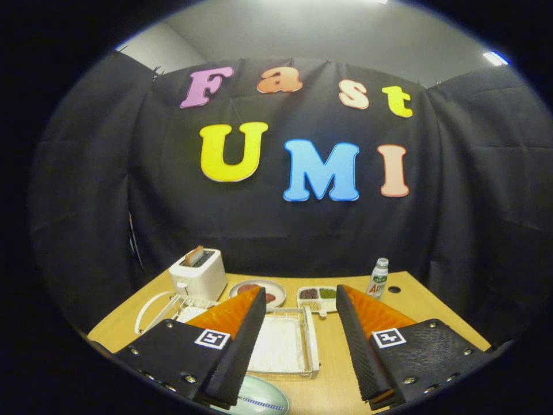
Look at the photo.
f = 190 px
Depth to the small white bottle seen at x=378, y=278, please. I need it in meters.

0.452 meters

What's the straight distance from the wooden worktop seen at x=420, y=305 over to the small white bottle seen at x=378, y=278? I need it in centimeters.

23.6 centimeters

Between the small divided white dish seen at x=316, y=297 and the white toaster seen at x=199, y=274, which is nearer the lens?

the white toaster

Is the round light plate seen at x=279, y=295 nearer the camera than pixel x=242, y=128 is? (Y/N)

Y

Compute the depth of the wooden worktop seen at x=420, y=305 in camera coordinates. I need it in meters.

0.408 meters

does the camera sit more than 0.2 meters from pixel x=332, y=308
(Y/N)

Y

